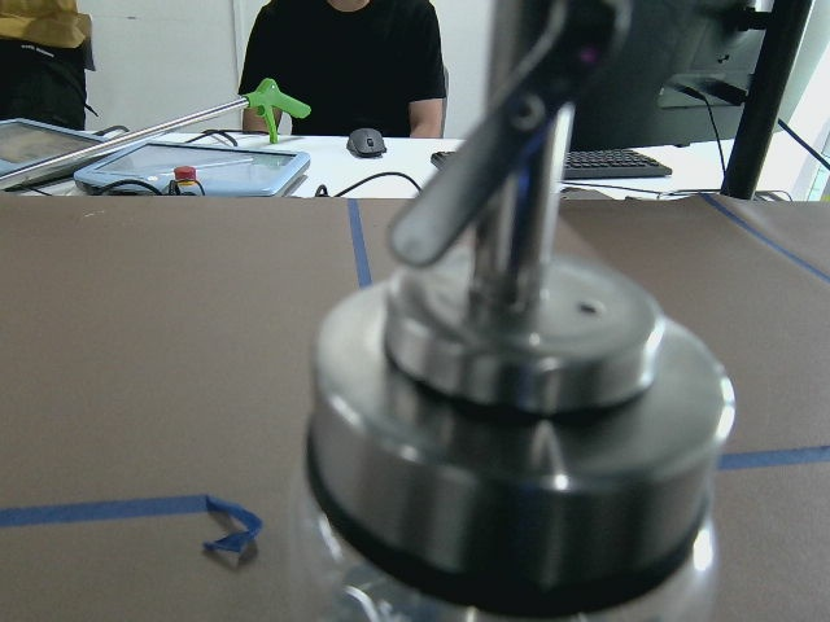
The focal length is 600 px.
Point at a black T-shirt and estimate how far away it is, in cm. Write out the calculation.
Location: (355, 65)
Edge pixels: (244, 68), (442, 68)
Size in pixels = 442 - 244 = 198 px
Physical size ≈ 47.4 cm
Distance = focal length * physical size / size in pixels = 600 * 47.4 / 198 = 143.6 cm
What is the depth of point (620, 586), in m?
0.175
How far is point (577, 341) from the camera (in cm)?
17.4
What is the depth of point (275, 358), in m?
0.360
